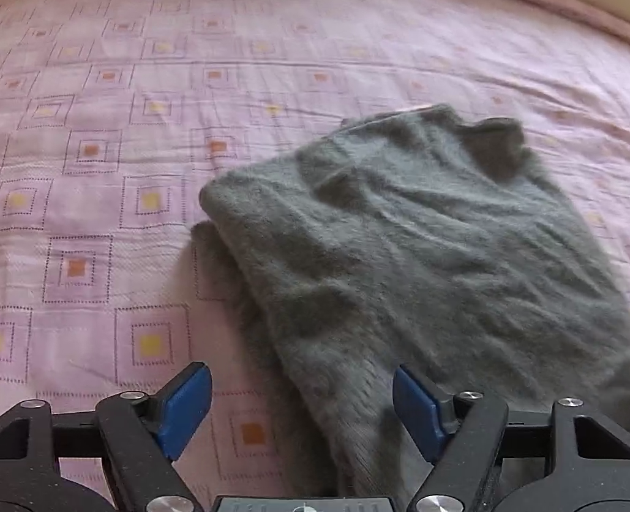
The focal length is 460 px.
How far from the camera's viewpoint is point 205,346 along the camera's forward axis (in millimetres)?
205

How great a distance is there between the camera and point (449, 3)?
49.3 centimetres

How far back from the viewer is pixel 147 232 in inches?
9.17

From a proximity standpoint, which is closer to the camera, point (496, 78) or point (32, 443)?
point (32, 443)

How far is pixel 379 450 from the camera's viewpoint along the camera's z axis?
0.486 ft

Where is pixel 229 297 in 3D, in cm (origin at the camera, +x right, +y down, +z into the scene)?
(-4.2, 2.0, 22.0)

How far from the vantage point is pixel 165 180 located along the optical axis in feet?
0.835

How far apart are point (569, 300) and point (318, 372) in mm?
131

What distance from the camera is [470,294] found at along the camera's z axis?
7.67 inches

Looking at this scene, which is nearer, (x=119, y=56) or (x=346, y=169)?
(x=346, y=169)

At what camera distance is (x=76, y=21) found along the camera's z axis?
1.132ft

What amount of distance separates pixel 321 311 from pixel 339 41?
0.291 metres

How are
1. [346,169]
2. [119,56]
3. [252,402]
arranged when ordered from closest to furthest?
[252,402], [346,169], [119,56]

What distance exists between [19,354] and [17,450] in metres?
0.132

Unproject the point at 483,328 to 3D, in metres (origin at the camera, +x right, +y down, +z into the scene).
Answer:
(0.073, 0.031, 0.186)

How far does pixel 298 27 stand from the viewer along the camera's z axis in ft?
1.252

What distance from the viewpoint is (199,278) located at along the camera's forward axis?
0.223 m

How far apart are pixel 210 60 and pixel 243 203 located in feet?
0.611

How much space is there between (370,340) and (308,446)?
55mm

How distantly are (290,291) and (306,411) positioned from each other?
5.4cm

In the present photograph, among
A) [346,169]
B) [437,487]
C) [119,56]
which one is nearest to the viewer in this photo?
[437,487]

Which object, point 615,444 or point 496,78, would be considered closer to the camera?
point 615,444

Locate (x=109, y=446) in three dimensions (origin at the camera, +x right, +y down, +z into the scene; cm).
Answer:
(-3.9, 3.6, 7.5)
